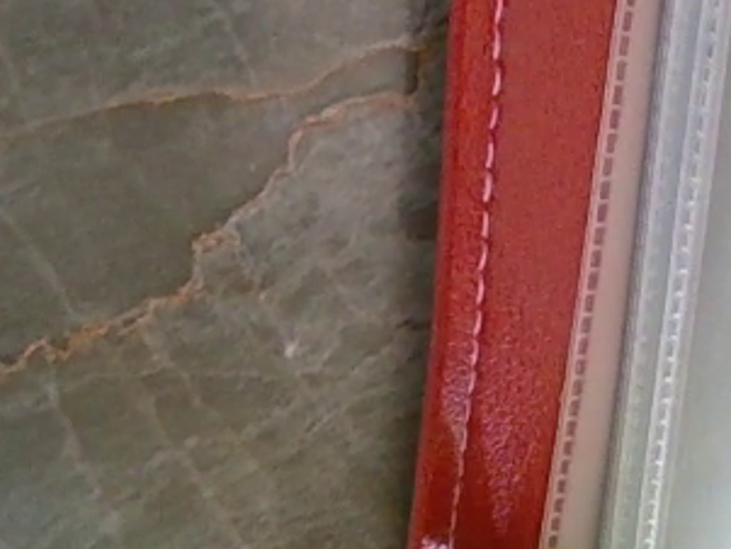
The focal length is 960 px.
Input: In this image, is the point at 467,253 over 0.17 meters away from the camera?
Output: No.
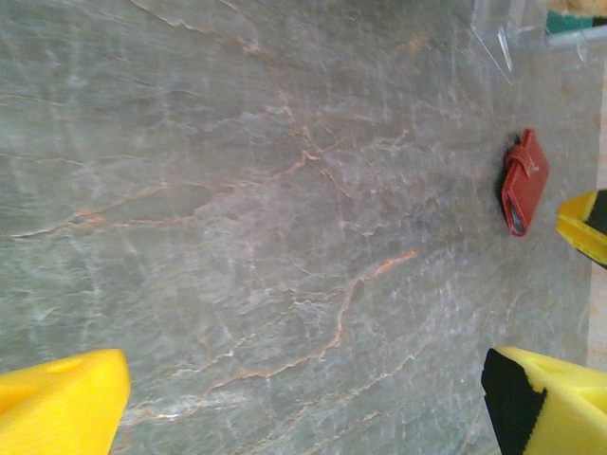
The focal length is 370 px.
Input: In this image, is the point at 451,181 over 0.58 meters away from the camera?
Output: No.
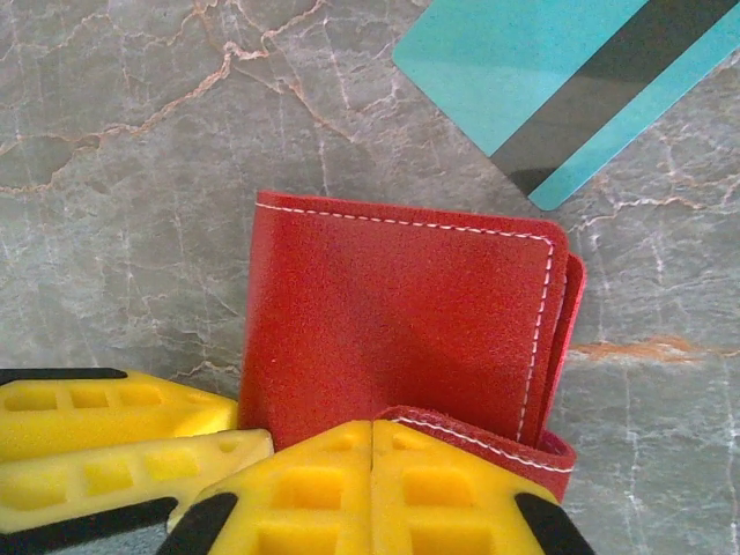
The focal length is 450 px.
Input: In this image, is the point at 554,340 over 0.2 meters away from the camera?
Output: No.
